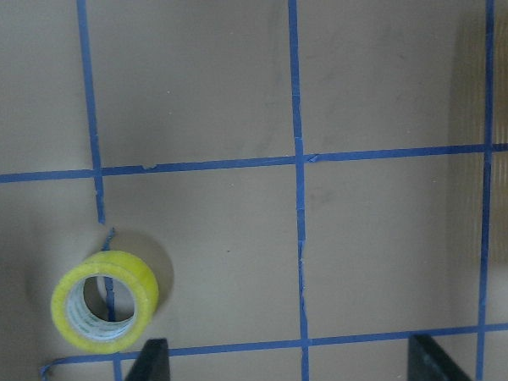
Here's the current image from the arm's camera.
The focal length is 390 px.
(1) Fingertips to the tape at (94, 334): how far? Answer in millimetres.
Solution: Approximately 373 millimetres.
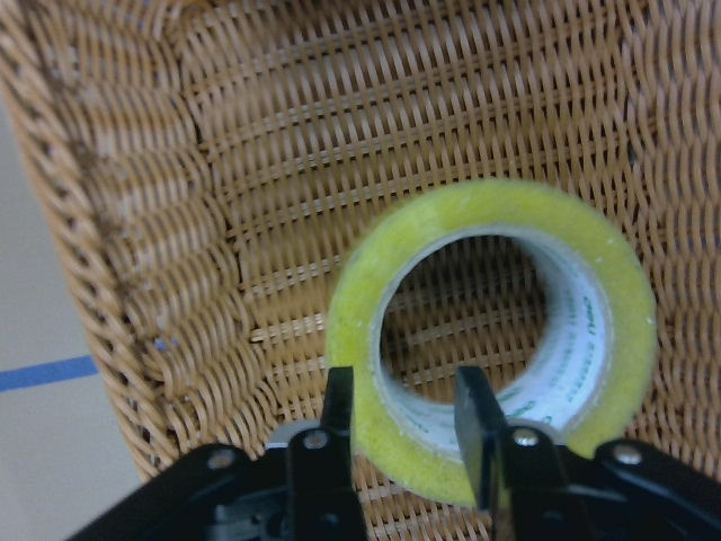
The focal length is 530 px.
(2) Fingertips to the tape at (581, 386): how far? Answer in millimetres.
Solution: Approximately 70 millimetres.
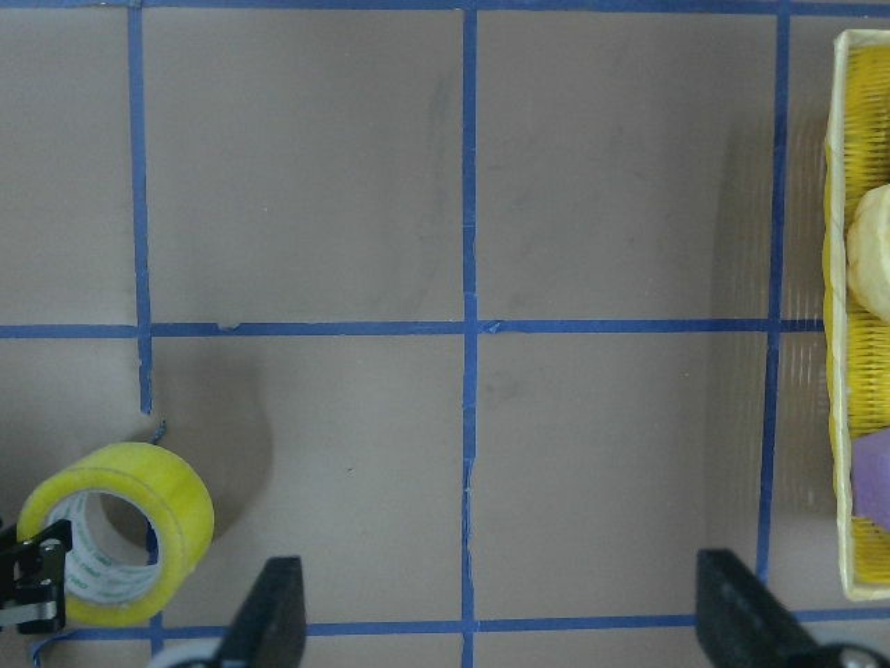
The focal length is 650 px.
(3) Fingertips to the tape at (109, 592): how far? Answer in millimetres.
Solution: Approximately 397 millimetres.
